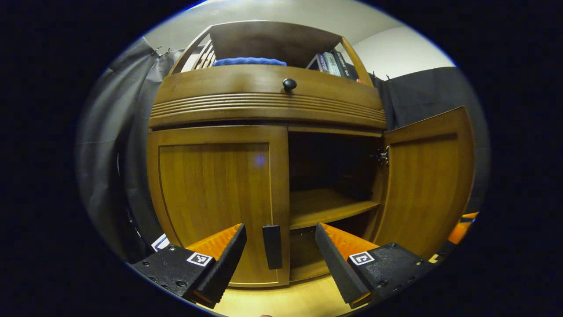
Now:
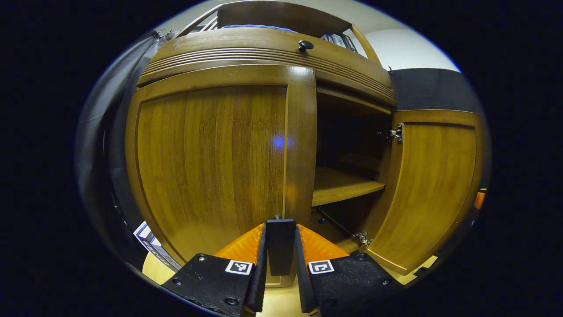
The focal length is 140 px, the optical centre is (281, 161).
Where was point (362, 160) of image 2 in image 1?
[357, 182]
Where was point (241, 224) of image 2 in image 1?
hidden
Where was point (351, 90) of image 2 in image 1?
[336, 123]
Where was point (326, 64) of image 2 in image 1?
[310, 101]
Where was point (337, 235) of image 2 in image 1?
hidden
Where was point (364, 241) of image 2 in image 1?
hidden
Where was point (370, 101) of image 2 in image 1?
[356, 129]
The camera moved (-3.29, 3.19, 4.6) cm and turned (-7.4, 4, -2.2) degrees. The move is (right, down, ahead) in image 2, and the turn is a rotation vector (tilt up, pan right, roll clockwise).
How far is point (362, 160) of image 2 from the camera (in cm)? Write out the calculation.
Same point in image 1: (357, 182)
Lens distortion: too large to triangulate
Depth ≈ 37.3 cm
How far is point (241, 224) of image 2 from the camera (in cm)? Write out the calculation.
Same point in image 1: hidden, so can't triangulate
Depth ≈ 15.4 cm
